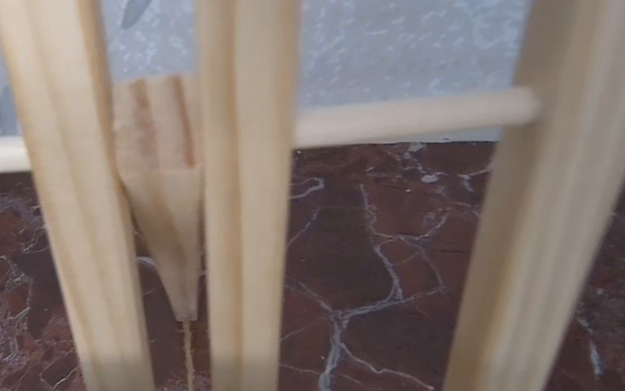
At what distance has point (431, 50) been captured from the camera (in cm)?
44.4

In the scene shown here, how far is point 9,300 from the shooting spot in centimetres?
31.4

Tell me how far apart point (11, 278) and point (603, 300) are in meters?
0.415

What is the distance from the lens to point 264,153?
0.084 metres

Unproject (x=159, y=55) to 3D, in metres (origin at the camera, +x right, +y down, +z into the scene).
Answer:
(-0.126, -0.110, 0.397)

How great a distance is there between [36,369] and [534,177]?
313 millimetres

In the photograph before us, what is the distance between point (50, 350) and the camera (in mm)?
301

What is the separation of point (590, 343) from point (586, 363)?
0.048 ft

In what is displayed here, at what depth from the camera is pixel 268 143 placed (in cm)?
8.3

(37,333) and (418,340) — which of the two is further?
(418,340)

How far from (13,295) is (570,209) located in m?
0.343

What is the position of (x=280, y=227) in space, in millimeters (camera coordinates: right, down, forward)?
(-7, 6, 94)

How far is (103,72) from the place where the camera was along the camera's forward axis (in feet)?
0.239

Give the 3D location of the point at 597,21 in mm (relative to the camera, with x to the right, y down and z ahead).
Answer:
(41, -24, 96)

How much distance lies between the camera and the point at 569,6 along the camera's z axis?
96mm

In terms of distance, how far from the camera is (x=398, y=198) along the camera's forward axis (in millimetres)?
425

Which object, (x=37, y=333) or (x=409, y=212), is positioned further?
(x=409, y=212)

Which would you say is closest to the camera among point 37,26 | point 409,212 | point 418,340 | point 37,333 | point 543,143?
point 37,26

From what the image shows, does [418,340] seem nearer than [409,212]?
Yes

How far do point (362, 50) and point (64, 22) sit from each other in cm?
38.2

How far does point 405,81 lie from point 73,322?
15.83 inches

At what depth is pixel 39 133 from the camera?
7.1 centimetres

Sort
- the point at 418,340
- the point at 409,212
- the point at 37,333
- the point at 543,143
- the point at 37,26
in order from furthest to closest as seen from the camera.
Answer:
the point at 409,212, the point at 418,340, the point at 37,333, the point at 543,143, the point at 37,26
